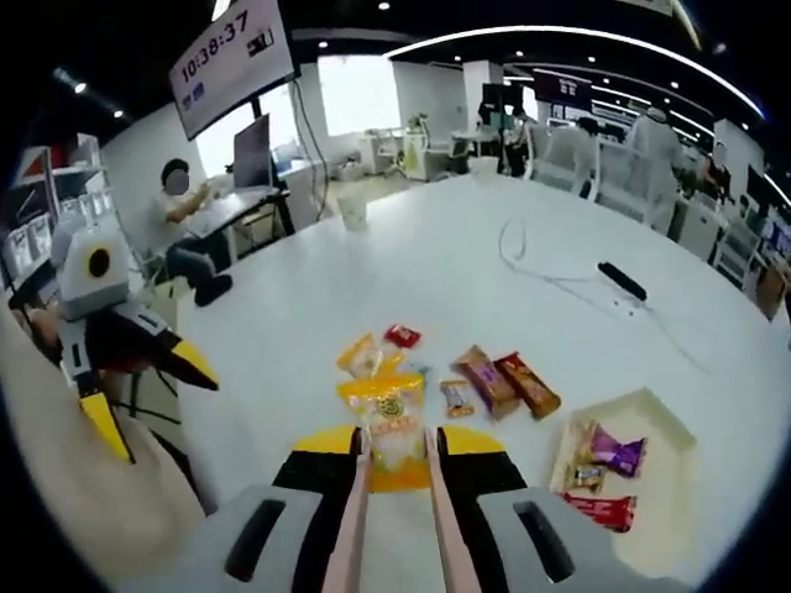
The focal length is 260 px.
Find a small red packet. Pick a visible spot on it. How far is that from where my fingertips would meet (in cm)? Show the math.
Where the fingertips would meet: at (421, 412), depth ≈ 12.8 cm
Small red packet: at (402, 336), depth ≈ 30.9 cm
Forward = object depth − fingertip depth = 30.9 − 12.8 = 18.1 cm
Right of the fingertips ≈ -0.8 cm
Down from the fingertips ≈ -1.9 cm
Straight-line distance = √(forward² + right² + down²) = √(18.1² + (-0.8)² + (-1.9)²) = 18.2 cm
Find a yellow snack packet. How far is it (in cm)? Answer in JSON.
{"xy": [363, 358], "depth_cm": 27.6}
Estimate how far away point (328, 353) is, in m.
0.316
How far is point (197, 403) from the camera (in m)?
0.261
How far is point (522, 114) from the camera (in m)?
2.744
